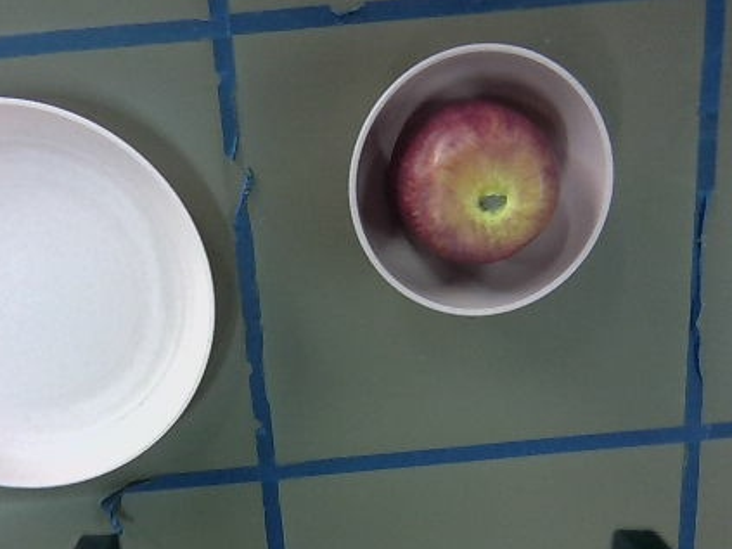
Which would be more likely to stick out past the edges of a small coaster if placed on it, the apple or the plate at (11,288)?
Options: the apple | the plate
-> the plate
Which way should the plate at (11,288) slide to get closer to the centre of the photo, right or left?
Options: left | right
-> right
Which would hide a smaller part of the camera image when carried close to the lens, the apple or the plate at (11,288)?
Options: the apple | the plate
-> the apple
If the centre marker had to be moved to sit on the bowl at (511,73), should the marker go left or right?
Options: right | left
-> right
